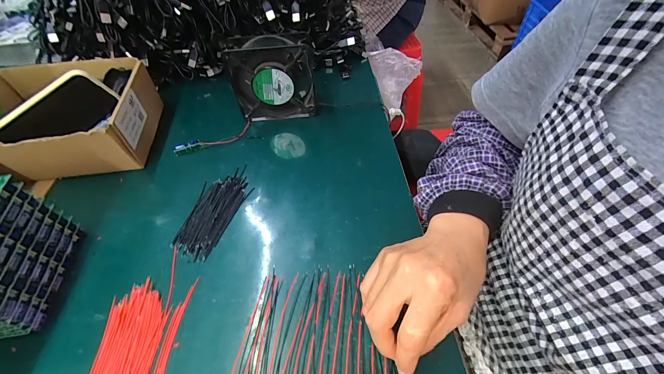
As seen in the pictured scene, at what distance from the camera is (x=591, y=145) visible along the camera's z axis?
0.595ft

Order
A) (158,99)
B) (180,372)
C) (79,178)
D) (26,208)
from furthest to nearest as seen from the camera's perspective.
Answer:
(158,99), (79,178), (26,208), (180,372)

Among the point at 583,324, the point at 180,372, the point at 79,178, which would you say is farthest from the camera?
the point at 79,178

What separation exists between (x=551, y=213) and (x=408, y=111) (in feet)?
3.987

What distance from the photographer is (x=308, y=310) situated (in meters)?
0.288

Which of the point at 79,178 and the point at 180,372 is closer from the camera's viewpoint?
the point at 180,372

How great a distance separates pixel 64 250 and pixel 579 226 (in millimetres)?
489

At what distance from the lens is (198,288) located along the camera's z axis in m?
0.311

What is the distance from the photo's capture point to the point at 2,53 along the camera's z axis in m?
0.616

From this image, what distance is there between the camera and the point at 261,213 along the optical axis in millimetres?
365

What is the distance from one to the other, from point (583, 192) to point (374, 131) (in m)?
0.299

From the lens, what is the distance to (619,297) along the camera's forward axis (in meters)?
0.172

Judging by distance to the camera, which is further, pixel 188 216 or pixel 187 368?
pixel 188 216

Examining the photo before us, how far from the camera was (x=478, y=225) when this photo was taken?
26.9 cm

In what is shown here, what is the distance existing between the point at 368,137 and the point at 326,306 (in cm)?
25.6

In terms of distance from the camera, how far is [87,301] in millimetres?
309

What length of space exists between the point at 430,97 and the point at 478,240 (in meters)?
1.470

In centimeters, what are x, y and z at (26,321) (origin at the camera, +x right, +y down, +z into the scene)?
(-29.4, 12.9, 27.8)

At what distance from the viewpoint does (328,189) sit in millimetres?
387

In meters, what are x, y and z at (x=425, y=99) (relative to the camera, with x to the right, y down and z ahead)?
(0.497, -0.466, 1.541)

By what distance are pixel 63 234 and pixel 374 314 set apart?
36.2cm

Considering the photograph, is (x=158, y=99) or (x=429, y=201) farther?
(x=158, y=99)

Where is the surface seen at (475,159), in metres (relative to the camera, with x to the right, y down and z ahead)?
(0.161, -0.031, 0.323)
